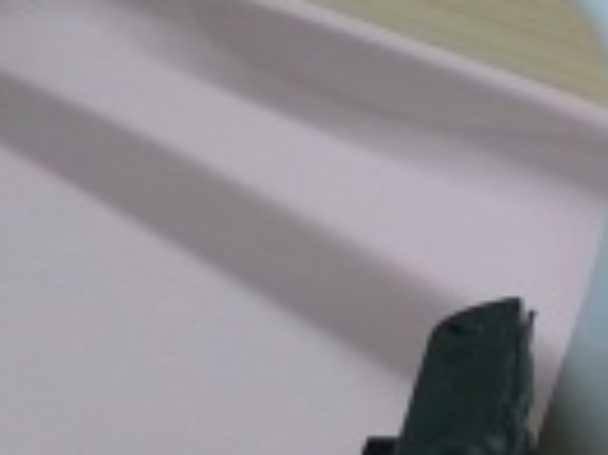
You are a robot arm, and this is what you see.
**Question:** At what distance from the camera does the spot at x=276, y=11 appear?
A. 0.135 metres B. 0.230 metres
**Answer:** B

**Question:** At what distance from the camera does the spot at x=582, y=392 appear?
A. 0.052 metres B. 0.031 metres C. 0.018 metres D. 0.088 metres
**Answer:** D

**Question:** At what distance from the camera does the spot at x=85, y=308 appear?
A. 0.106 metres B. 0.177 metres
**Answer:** B

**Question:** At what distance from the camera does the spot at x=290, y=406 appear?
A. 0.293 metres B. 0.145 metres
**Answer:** B

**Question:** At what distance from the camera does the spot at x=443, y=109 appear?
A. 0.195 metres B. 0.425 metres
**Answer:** A

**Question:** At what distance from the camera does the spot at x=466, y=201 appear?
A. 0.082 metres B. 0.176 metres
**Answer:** B

